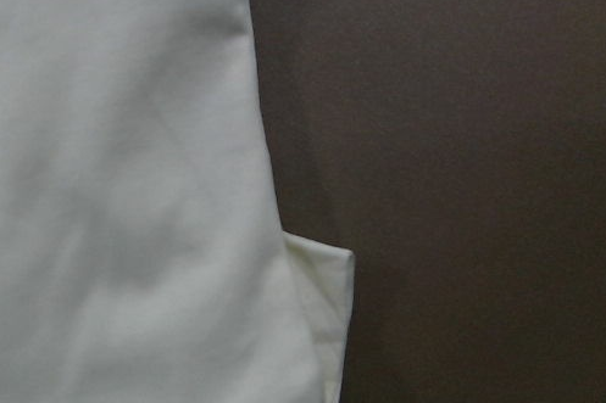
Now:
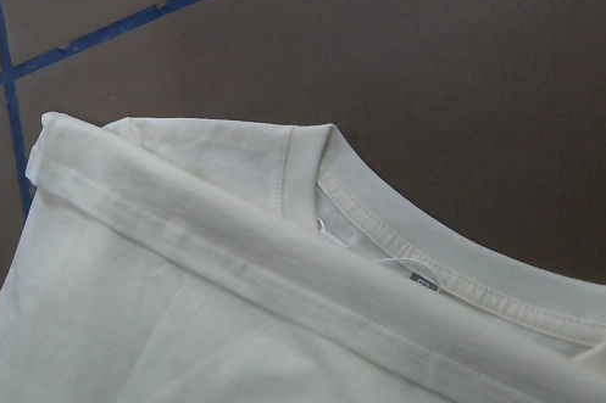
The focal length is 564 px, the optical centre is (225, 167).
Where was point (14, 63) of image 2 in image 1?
out of view
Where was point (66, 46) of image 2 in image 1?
out of view
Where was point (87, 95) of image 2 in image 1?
out of view
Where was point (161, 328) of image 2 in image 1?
out of view
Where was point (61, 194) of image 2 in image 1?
out of view
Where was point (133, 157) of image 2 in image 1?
out of view
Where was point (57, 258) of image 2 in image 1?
out of view
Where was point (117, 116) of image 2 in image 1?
out of view
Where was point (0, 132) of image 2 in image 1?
out of view
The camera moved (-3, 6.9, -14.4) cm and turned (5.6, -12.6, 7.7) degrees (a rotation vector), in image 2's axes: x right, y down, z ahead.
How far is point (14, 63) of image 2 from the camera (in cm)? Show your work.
Same point in image 1: out of view, so can't triangulate
Estimated depth ≈ 40.5 cm
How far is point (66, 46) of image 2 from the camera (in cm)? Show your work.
Same point in image 1: out of view, so can't triangulate
Estimated depth ≈ 38.8 cm
